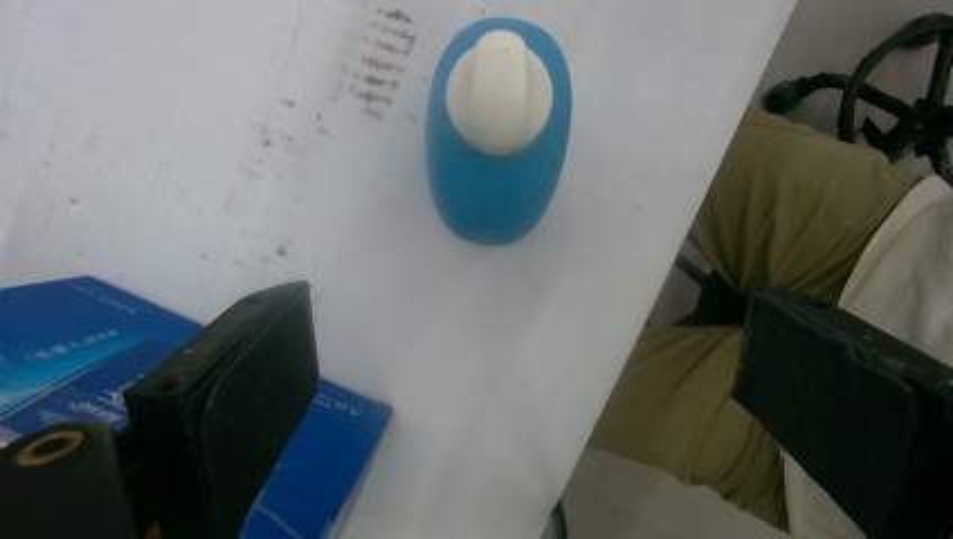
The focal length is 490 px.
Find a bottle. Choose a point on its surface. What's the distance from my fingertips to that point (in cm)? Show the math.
Where the fingertips would meet: pixel (518, 302), depth ~ 11.4 cm
Bottle: pixel (500, 133), depth ~ 14.8 cm
Ahead = object depth - fingertip depth = 14.8 - 11.4 = 3.4 cm
Right of the fingertips ~ -0.3 cm
Down from the fingertips ~ -4.9 cm
Straight-line distance = sqrt(ahead**2 + right**2 + down**2) = sqrt(3.4**2 + (-0.3)**2 + (-4.9)**2) = 6.0 cm
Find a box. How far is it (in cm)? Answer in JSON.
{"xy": [77, 346], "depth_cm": 26.9}
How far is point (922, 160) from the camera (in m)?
0.871
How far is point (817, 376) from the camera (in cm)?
7.7
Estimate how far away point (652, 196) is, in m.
0.334
